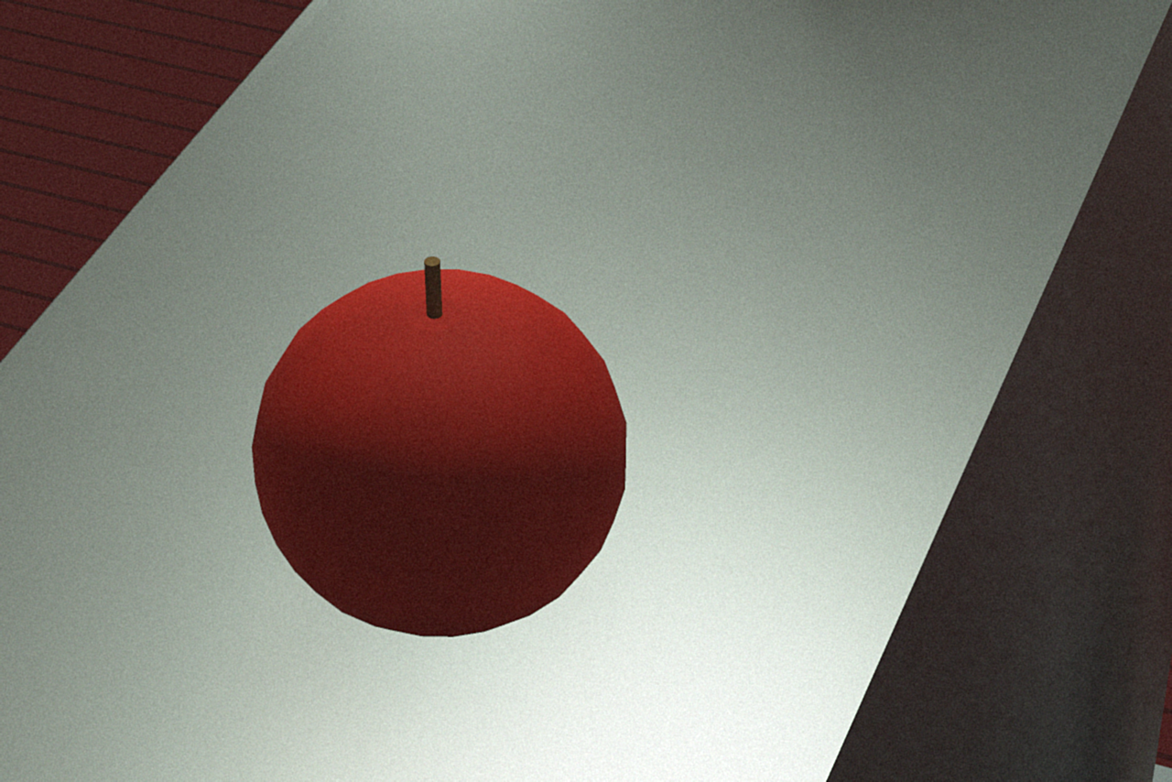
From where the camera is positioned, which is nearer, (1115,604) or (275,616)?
(275,616)

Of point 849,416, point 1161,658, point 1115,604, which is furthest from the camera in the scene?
point 1161,658

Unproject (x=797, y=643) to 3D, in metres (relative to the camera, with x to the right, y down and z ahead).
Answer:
(0.034, 0.041, 0.505)

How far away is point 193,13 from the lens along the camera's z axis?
318.4 cm

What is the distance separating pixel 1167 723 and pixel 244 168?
184.2 centimetres

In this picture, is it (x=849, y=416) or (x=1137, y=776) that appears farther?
(x=1137, y=776)

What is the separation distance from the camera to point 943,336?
22.43 inches

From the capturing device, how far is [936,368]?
562 mm

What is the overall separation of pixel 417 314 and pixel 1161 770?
2.309 ft

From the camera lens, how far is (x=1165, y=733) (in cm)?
235.2

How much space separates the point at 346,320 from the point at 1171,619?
54.2 cm

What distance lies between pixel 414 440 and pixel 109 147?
256.6 centimetres

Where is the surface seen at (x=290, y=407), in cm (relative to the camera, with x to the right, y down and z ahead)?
(-4.6, 0.3, 48.1)

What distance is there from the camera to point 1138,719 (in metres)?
0.943

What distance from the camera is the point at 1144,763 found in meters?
0.996

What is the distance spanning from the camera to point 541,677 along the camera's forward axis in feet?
1.637

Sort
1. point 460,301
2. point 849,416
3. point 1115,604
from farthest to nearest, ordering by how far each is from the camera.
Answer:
point 1115,604
point 849,416
point 460,301

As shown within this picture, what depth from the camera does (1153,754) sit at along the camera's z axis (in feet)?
3.339

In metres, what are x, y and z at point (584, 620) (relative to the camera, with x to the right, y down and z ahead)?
(0.000, 0.038, 0.510)

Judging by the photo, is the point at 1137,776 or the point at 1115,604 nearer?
the point at 1115,604

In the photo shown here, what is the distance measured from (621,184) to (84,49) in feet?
8.494

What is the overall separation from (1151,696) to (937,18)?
0.369m

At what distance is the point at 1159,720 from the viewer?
1.012 metres
